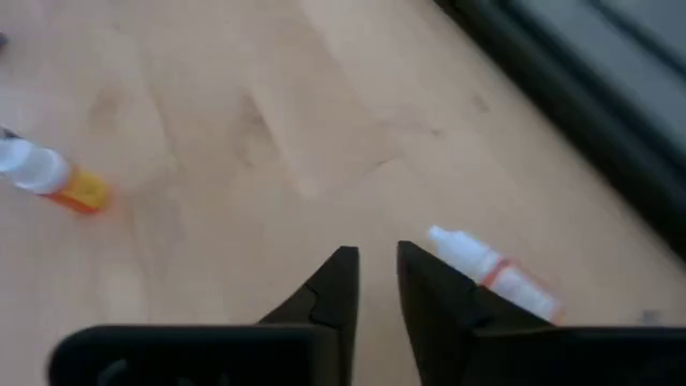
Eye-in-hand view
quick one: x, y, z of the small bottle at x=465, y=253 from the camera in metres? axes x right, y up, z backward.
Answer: (0.046, -0.022, -0.131)
